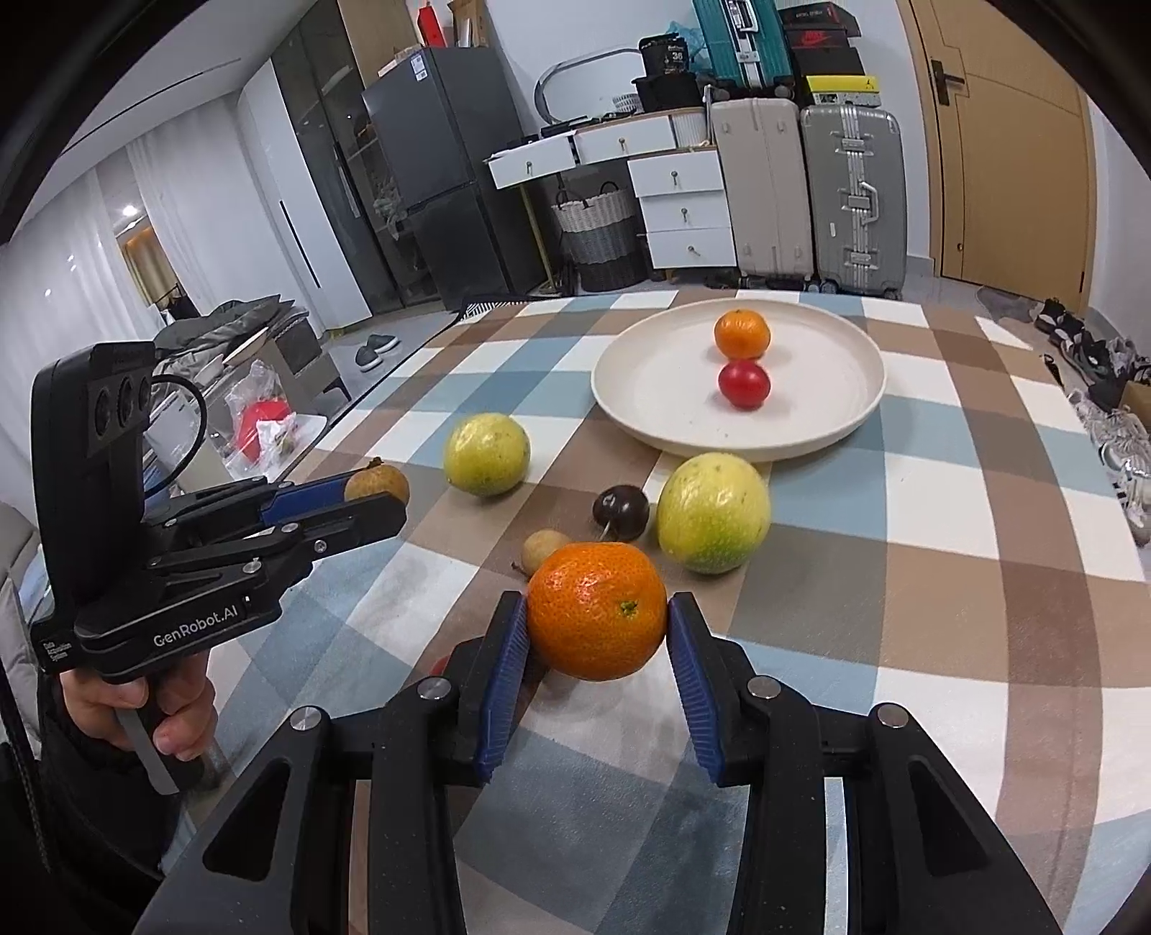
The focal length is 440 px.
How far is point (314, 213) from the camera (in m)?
2.030
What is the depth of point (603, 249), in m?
1.642
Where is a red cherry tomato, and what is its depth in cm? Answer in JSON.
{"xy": [745, 381], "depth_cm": 24.7}
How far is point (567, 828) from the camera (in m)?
0.127
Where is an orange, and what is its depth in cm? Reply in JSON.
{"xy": [597, 598], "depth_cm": 11.0}
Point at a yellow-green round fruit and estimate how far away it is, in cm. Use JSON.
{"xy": [713, 514], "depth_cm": 16.3}
